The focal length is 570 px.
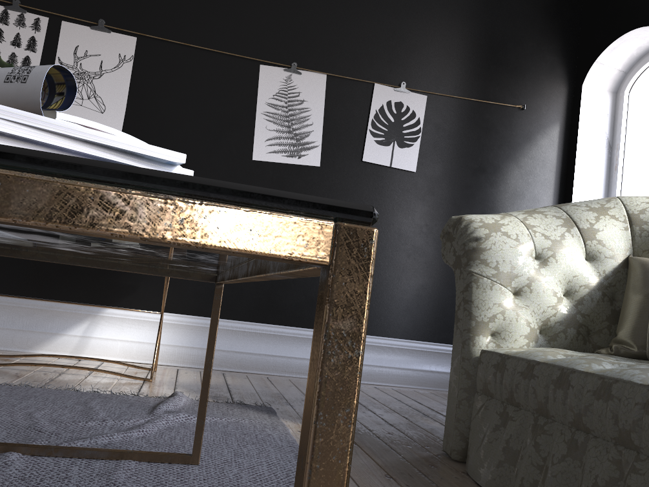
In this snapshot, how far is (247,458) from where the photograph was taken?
1.76 meters

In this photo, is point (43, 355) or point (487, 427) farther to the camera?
point (43, 355)

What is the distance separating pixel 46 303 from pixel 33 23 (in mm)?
1746

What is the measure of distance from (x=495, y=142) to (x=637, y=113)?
1054 mm

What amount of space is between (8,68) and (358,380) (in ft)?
1.62

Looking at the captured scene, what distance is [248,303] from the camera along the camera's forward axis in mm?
3782

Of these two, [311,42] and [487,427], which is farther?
[311,42]

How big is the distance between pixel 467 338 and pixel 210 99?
8.26ft

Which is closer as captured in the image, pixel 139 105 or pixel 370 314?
pixel 139 105

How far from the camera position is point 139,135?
370cm

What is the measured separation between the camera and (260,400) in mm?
2801

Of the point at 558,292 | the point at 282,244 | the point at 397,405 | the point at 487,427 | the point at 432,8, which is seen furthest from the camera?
the point at 432,8

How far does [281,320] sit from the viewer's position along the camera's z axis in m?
3.82

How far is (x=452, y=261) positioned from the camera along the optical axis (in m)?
2.31

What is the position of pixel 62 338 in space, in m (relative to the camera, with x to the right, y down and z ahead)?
(-1.59, 0.58, 3.48)

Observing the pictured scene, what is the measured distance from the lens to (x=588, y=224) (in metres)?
2.29

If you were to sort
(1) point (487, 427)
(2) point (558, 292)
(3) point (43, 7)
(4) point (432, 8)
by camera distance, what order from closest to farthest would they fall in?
(1) point (487, 427) < (2) point (558, 292) < (3) point (43, 7) < (4) point (432, 8)

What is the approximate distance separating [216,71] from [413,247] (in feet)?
5.93

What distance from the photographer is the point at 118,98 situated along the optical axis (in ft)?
12.1

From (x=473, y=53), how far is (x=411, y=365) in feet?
7.67

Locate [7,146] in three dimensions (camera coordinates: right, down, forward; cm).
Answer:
(-15, -5, 27)

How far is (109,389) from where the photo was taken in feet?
8.59

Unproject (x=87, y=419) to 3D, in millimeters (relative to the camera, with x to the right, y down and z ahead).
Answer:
(-829, 616, 1992)
